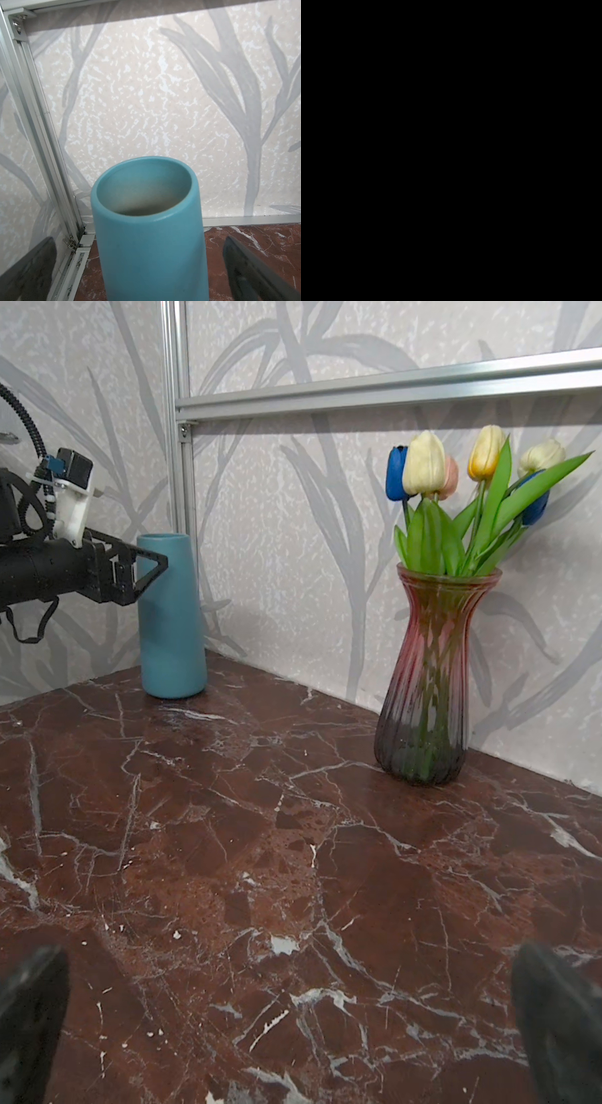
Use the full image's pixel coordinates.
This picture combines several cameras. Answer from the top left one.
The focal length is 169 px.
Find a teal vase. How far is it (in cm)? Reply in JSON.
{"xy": [149, 247], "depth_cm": 8.8}
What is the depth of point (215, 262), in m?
0.28
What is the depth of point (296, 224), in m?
0.32
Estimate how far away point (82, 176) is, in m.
0.36
